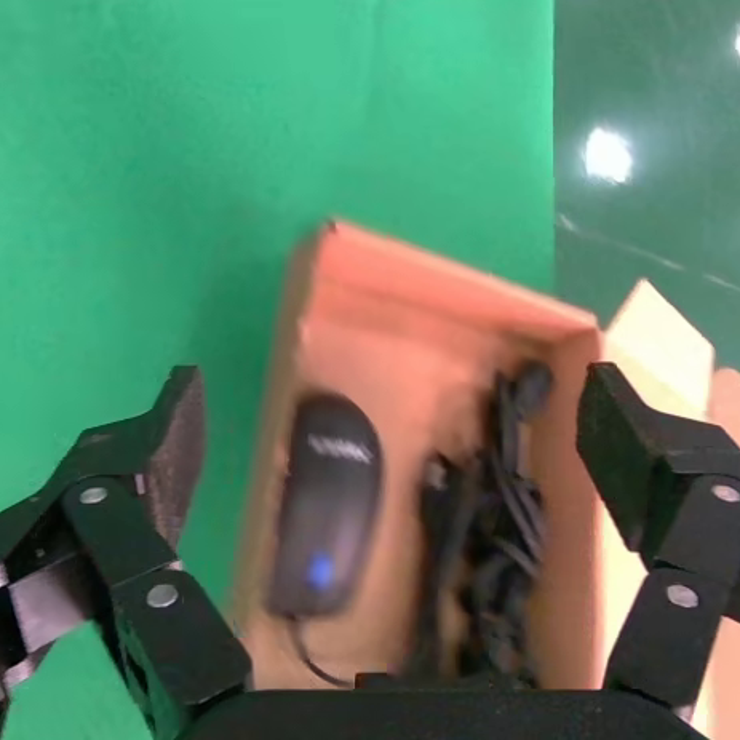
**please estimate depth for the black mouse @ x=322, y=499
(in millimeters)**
Roughly 315 millimeters.

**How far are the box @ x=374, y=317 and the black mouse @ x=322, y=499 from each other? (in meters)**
Roughly 0.115 meters.

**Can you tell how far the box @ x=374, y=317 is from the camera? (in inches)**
Roughly 15.2 inches.

